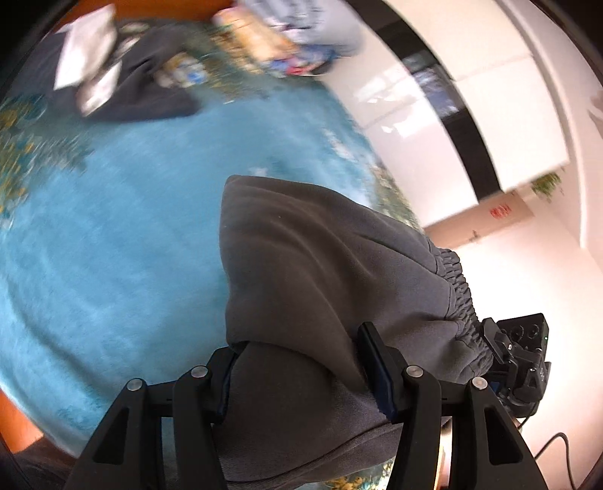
- viewer distance to the blue floral carpet seen at <113, 234> (cm): 19.6
- the surface at <163, 179> depth (from camera) (cm): 26.7
- Distance (the surface at <273, 186>, the blue floral carpet seen at <113, 234>) (cm): 19.7
- line length the surface at <280, 350> to the surface at <128, 228> (cm): 24.3
- farther from lens, the surface at <280, 350> or the surface at <162, 369>: surface at <162, 369>
- camera proximity the surface at <273, 186> vs the surface at <434, 95>: surface at <273, 186>
